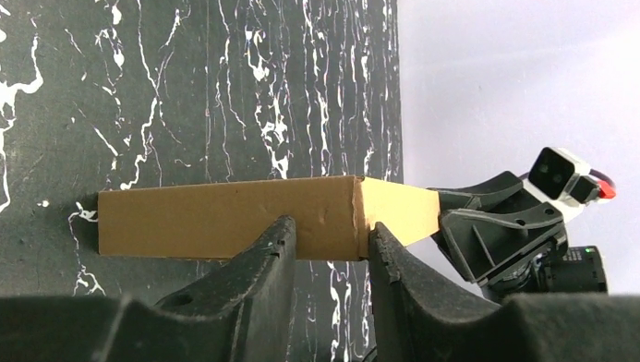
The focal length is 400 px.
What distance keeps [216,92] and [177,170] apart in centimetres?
6.7

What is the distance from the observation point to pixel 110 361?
3.9 cm

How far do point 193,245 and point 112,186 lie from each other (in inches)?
2.41

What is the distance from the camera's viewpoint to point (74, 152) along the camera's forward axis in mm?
183

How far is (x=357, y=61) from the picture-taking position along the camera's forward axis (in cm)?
56.9

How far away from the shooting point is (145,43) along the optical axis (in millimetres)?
223

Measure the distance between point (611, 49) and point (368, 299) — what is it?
0.638 metres

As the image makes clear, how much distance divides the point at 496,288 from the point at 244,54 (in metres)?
0.318

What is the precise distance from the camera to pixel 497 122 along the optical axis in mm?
776

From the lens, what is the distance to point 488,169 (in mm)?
777

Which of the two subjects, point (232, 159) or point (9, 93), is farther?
point (232, 159)

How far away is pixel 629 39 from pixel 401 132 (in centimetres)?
44.3

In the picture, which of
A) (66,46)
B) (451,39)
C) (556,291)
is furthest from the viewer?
(451,39)

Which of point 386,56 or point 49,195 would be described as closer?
point 49,195

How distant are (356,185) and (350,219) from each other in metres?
0.013

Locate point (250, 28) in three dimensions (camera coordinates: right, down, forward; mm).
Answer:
(-55, -122, 321)

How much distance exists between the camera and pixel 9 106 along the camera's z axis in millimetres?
160

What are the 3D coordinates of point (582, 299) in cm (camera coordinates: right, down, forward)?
(2.3, 1.0, 3.3)

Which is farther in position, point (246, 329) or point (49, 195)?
point (49, 195)

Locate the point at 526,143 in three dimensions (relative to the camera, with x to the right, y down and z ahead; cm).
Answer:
(40.0, -7.2, 75.2)

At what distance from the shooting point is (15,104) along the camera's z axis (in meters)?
0.162

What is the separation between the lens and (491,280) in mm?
351

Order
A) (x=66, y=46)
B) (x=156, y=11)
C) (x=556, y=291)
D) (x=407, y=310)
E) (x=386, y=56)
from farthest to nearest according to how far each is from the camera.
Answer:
(x=386, y=56), (x=556, y=291), (x=156, y=11), (x=66, y=46), (x=407, y=310)
